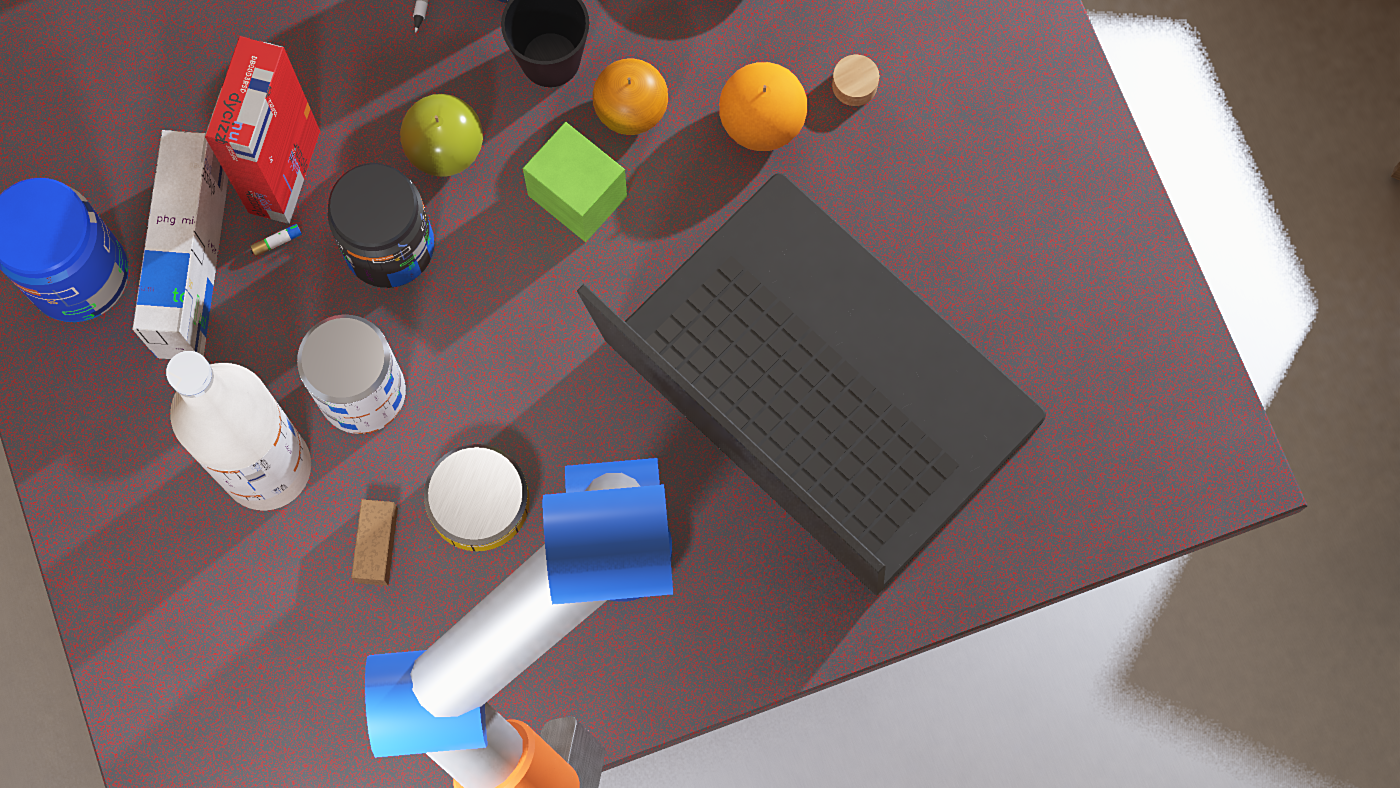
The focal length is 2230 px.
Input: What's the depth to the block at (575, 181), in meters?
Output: 1.85 m
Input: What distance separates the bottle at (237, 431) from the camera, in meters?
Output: 1.65 m
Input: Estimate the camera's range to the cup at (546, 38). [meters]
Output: 1.96 m
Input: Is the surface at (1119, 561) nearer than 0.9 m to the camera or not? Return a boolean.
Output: False
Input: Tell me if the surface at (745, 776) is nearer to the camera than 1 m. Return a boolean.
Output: False
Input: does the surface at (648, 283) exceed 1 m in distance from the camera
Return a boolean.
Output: True
